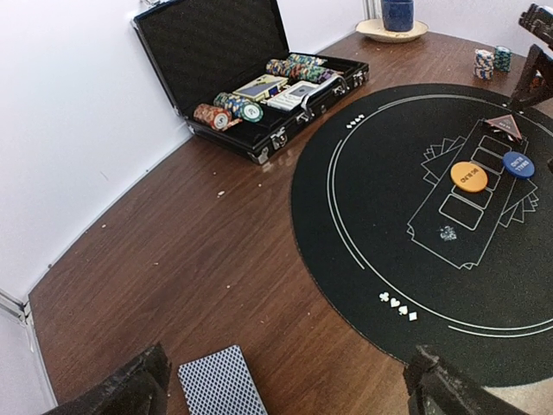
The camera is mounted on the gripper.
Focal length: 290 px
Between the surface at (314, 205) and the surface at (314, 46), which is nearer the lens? The surface at (314, 205).
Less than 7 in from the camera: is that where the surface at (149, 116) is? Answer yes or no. No.
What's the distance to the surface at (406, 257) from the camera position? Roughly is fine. 11 in.
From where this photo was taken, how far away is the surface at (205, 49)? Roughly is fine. 18 in.
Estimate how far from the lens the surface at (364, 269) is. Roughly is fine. 11 in.
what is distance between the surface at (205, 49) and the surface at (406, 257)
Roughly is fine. 18 in.
